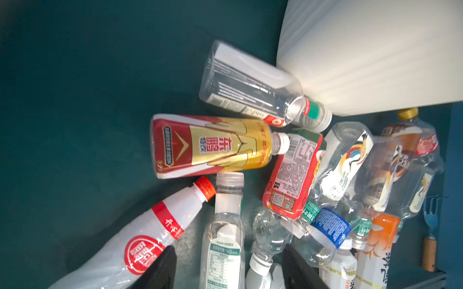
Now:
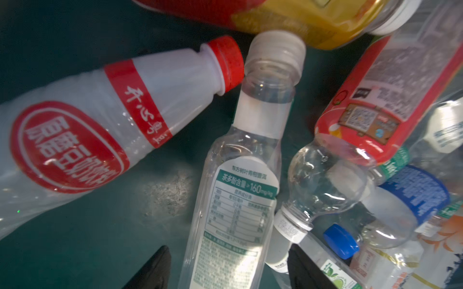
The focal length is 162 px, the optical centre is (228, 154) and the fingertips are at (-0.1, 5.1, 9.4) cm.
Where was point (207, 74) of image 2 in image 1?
[196, 196]
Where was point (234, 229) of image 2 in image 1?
[222, 275]
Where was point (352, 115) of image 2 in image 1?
[274, 197]
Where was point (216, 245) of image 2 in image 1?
[214, 286]
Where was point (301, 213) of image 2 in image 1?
[263, 255]
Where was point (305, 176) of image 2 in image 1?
[262, 229]
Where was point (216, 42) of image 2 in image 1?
[198, 180]
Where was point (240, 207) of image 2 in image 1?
[223, 263]
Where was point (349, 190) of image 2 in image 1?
[284, 236]
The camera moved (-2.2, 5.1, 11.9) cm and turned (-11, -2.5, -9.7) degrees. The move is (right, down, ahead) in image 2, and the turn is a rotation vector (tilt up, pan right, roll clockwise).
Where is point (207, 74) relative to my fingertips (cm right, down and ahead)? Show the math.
In image 1: (196, 196)
Lens distortion: small, but non-square pixels can throw off triangulation
Depth: about 9.3 cm
Right of the camera: about -1.2 cm
Down from the camera: about -4.3 cm
Offset = (right, down, depth) - fingertips = (-1.2, -4.3, 9.3) - (-0.1, 5.1, 9.4) = (-1.1, -9.4, -0.1) cm
Between the fingers? no
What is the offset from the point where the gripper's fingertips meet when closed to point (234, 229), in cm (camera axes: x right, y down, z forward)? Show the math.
In image 1: (222, 275)
Lens distortion: small, but non-square pixels can throw off triangulation
Depth: about 9.7 cm
Right of the camera: about 0.4 cm
Down from the camera: about 4.2 cm
Offset = (right, down, depth) - fingertips = (0.4, 4.2, 9.7) - (-0.1, 5.1, 9.4) = (0.5, -0.9, 0.3) cm
Between the fingers? maybe
